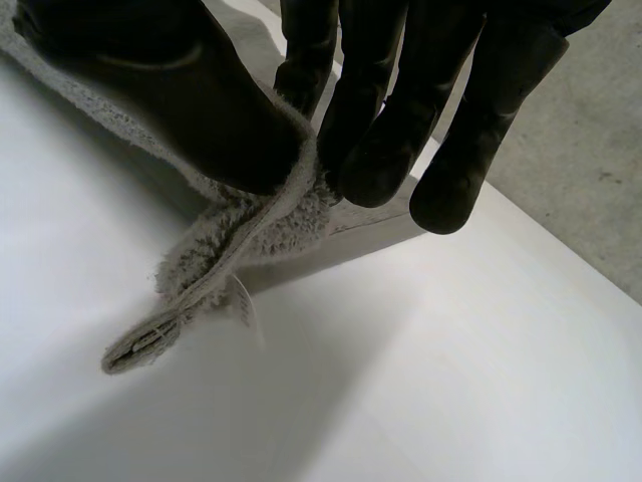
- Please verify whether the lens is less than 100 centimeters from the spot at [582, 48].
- yes
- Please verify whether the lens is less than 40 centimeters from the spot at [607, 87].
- no
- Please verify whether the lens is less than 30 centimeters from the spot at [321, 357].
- yes
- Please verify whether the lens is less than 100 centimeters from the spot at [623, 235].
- yes
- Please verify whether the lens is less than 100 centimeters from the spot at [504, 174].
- yes
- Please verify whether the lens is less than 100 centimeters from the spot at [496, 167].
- yes
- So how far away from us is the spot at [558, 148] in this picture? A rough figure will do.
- ~57 centimeters
